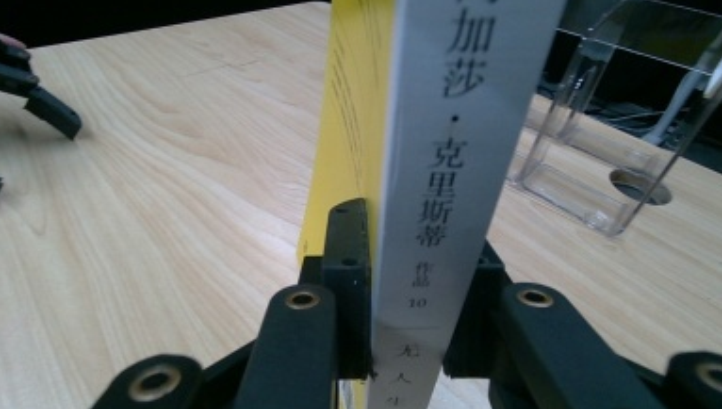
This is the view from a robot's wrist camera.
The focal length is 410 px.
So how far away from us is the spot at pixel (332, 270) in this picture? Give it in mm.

75mm

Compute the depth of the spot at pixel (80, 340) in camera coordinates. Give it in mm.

207mm

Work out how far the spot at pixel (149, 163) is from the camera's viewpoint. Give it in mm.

320mm

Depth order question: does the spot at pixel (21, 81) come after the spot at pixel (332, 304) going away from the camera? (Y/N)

Y

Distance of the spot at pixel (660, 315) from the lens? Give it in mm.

247mm

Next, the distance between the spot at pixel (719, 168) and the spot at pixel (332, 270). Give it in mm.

2107mm

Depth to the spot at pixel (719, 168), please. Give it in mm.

1615mm

